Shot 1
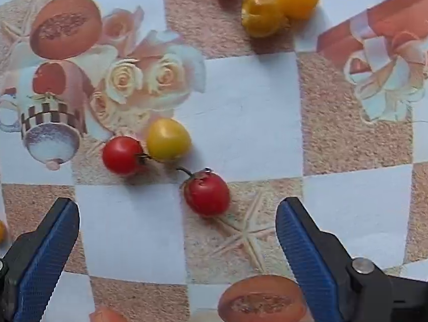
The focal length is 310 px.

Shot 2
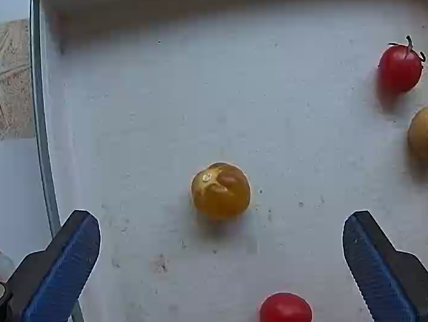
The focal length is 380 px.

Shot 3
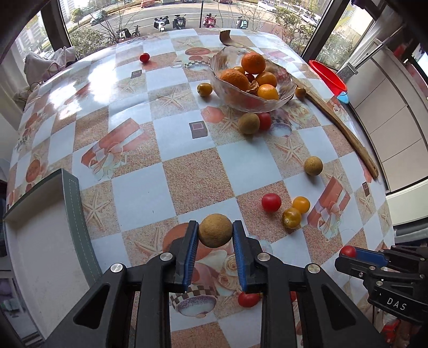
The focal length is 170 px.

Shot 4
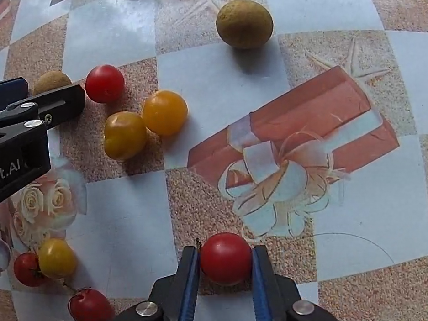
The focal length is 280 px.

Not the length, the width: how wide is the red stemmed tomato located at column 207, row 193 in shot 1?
I'd put it at 0.9 inches.

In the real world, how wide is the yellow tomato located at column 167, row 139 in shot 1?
About 0.9 inches, judging by the image.

